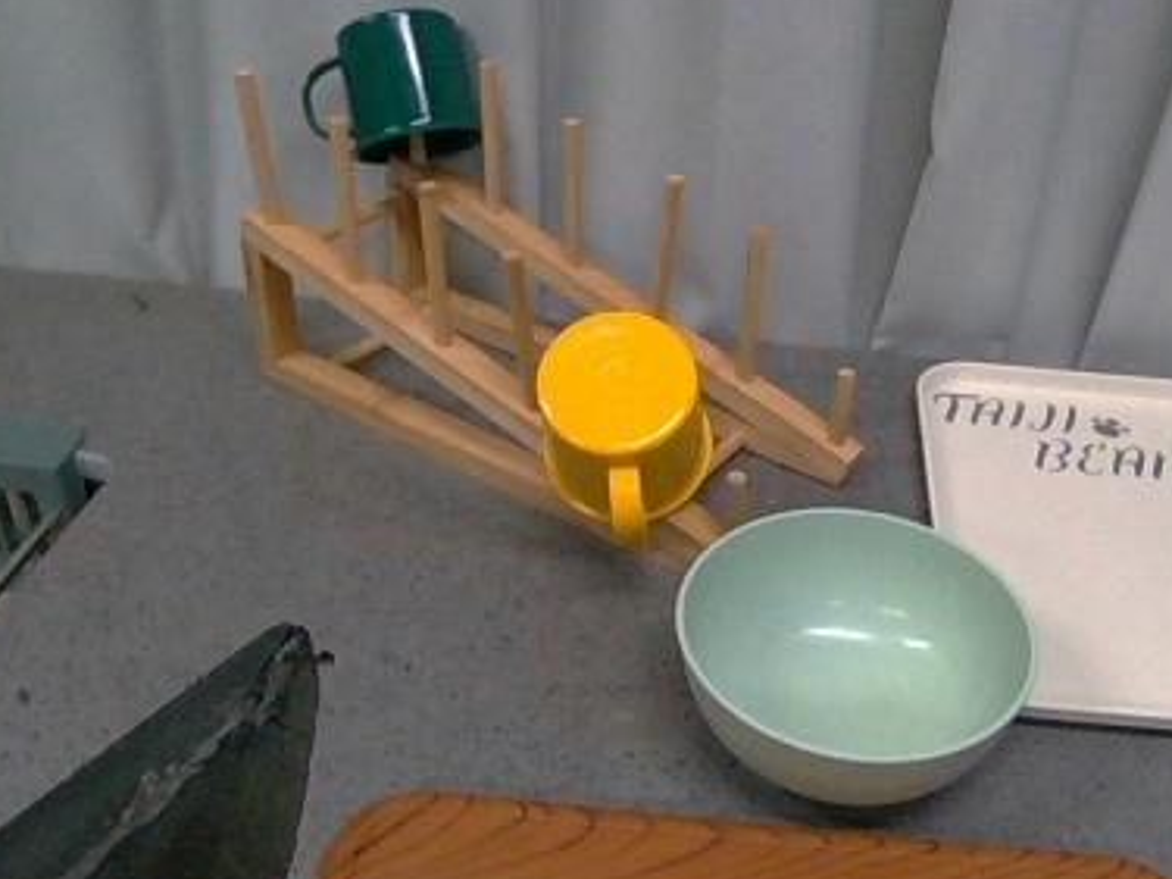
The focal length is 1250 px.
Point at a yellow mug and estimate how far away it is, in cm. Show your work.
Location: (617, 376)
Edge pixels: (596, 314), (646, 527)
Size in pixels = sqrt((646 - 596)^2 + (527 - 314)^2) = 219 px
Actual size ≈ 9.1 cm
Distance = focal length * actual size / size in pixels = 1250 * 9.1 / 219 = 51.9 cm
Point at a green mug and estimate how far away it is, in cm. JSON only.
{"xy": [401, 57], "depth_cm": 67.1}
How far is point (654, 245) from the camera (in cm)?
74.0
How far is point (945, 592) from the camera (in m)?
0.515
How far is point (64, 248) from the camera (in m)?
0.784
